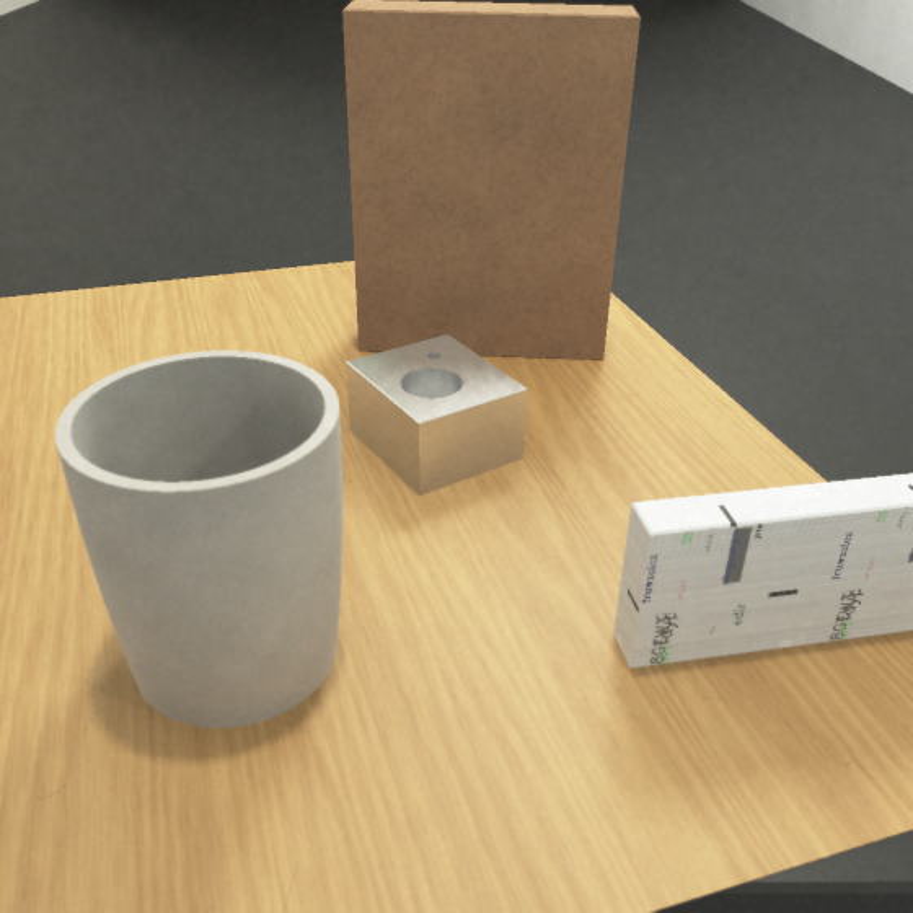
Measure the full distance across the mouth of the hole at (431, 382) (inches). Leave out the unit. 1.0
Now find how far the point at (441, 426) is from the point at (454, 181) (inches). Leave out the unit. 5.3
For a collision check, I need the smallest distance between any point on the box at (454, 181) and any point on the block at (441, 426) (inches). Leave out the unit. 1.8
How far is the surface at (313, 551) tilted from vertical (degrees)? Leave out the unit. 3
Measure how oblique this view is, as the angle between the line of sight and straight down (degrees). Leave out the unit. 57
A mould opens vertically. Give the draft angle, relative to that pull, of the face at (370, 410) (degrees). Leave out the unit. 0
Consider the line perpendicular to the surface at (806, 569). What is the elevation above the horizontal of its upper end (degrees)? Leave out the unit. 0
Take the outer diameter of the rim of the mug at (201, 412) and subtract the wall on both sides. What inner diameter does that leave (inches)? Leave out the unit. 2.7
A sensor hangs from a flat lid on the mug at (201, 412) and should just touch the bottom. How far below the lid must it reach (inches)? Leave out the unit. 3.3
